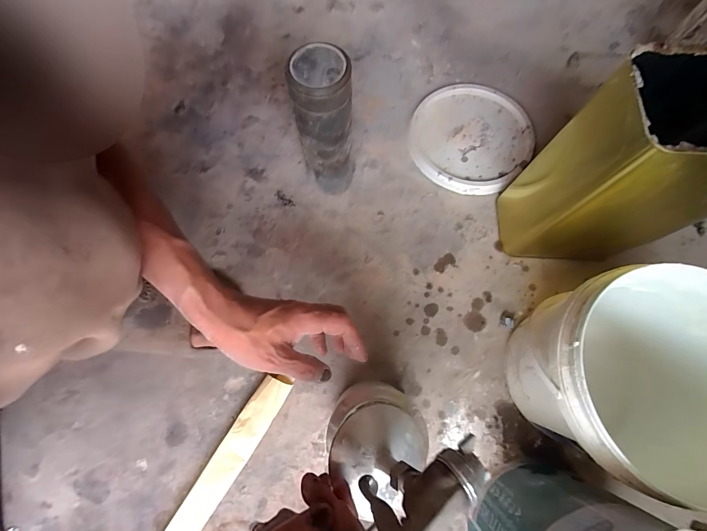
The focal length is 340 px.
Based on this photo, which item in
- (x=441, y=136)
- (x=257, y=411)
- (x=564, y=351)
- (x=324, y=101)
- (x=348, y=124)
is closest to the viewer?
(x=564, y=351)

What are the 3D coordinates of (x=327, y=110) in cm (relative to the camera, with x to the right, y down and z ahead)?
(-2.8, -16.3, 35.6)

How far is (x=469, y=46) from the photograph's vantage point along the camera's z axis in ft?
2.026

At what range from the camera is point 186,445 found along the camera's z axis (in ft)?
1.453

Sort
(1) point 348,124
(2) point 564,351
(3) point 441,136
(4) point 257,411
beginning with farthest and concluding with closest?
(3) point 441,136
(4) point 257,411
(1) point 348,124
(2) point 564,351

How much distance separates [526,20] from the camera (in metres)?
0.636

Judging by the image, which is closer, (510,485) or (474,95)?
(510,485)

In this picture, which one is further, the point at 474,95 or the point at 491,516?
the point at 474,95

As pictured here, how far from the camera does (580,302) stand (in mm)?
323

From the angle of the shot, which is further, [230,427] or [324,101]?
[230,427]

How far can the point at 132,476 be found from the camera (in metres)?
0.434

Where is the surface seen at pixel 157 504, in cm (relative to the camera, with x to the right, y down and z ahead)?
(-24.5, 29.9, 42.5)

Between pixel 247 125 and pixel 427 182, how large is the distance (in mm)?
319

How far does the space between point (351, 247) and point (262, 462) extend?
0.312m

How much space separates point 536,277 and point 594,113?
235 mm

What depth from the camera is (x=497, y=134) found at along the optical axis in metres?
0.561

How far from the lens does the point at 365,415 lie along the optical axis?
289mm

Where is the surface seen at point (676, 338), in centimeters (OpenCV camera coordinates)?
(36.4, 8.2, 38.2)

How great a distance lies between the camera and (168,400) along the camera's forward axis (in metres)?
0.457

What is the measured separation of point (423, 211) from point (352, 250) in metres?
0.129

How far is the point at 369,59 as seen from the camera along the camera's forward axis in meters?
0.618

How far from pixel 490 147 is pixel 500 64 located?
0.190 m

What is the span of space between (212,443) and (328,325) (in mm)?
267
